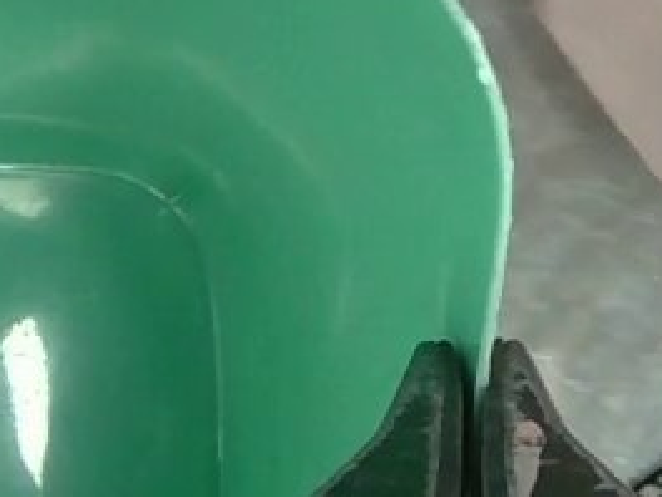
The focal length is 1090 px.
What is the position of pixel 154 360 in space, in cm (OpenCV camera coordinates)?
(-4.0, 2.6, 26.2)

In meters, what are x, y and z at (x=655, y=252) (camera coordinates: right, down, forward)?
(0.135, 0.002, 0.436)

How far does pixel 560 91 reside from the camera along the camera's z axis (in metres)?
0.425

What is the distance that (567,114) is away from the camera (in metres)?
0.426

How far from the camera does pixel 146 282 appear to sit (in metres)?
0.262

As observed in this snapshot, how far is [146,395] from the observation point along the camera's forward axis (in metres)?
0.262

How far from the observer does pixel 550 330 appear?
0.423m

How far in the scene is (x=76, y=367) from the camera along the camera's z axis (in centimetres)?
25.9

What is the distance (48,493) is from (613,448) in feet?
0.811

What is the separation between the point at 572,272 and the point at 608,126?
61 millimetres

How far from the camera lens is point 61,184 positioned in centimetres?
25.8

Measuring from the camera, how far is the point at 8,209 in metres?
0.257

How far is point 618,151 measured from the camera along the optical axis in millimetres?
432

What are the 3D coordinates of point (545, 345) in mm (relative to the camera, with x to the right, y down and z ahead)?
(85, 38, 422)
